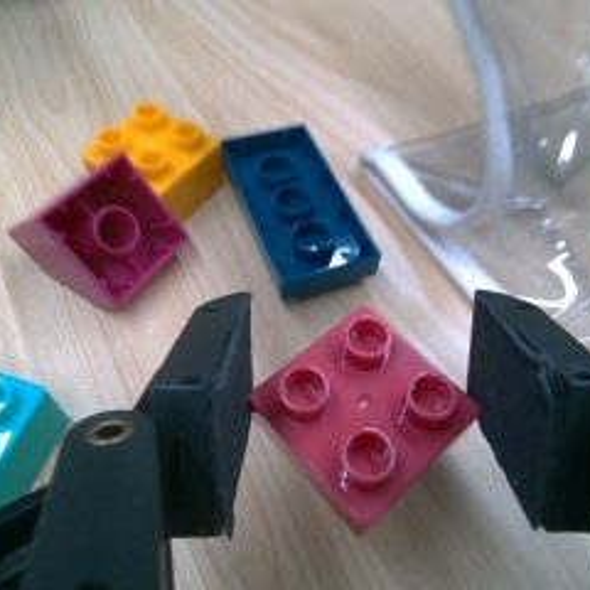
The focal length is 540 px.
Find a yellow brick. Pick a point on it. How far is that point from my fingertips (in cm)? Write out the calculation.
Where the fingertips would meet: at (361, 326), depth ≈ 11.2 cm
Yellow brick: at (156, 148), depth ≈ 16.2 cm
Forward = object depth - fingertip depth = 16.2 - 11.2 = 5.0 cm
Right of the fingertips ≈ -5.8 cm
Down from the fingertips ≈ -5.1 cm
Straight-line distance = sqrt(forward^2 + right^2 + down^2) = sqrt(5.0^2 + (-5.8)^2 + (-5.1)^2) = 9.2 cm
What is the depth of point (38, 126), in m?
0.20
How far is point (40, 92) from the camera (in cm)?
21.0
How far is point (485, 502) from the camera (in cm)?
13.3
